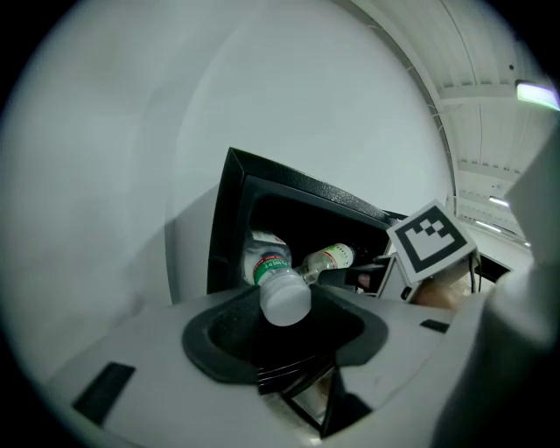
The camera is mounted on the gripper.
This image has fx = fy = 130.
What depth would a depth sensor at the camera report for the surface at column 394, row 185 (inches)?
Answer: ~30.0 in
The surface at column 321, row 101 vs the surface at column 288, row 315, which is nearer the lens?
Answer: the surface at column 288, row 315
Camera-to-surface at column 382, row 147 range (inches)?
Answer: ~25.0 in
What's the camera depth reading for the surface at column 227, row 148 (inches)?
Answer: ~15.3 in
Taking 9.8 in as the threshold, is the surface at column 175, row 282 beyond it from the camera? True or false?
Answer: true
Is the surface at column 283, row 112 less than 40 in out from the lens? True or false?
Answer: true
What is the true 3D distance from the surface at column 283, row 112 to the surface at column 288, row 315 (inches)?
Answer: ~22.8 in
